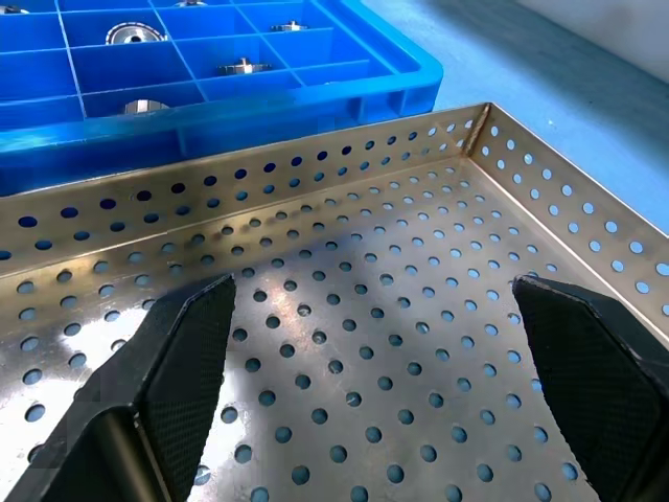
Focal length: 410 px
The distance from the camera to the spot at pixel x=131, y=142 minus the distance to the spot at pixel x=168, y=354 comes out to 0.10 m.
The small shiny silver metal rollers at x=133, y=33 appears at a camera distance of 0.26 m.
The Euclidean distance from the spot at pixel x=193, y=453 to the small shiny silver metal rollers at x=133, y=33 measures 0.28 m.
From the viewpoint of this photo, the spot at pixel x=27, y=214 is 0.16 m away.
